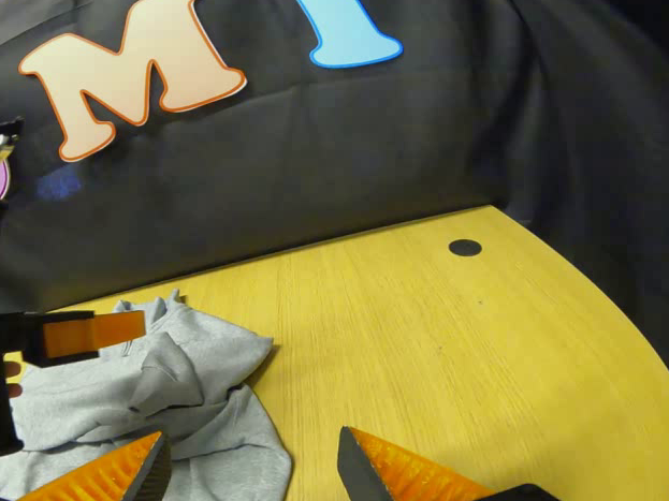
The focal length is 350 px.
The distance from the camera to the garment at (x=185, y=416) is 286 mm.
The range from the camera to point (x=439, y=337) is 375 mm.
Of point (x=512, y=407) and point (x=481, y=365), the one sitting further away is point (x=481, y=365).
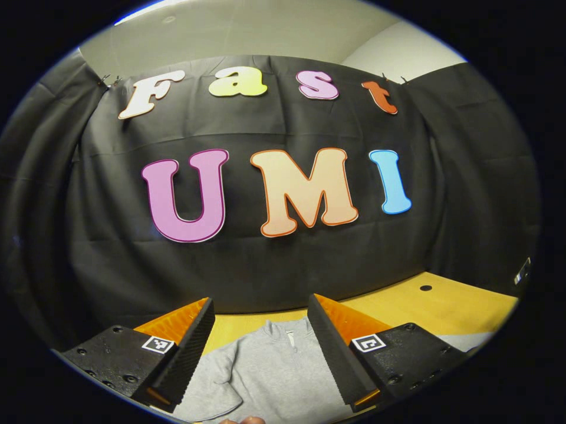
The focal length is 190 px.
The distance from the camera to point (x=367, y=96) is 691 mm.
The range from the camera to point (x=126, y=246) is 480 mm.
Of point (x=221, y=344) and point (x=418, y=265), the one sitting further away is point (x=418, y=265).
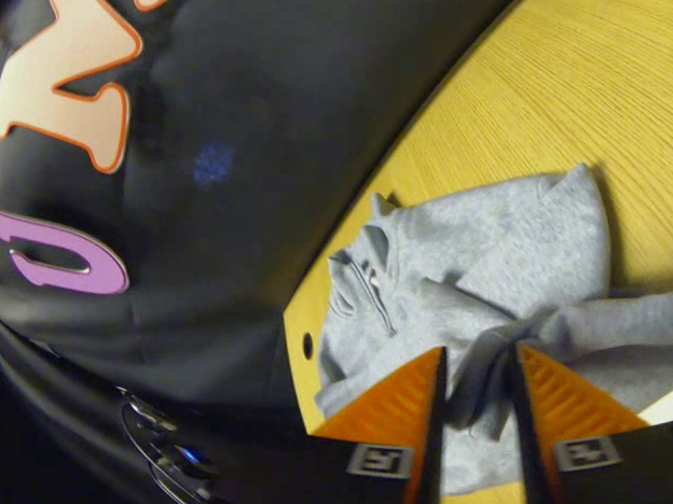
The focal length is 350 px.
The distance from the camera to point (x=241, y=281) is 631 mm.
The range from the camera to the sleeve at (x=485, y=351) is 132 mm.
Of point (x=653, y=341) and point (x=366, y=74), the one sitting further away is point (x=366, y=74).
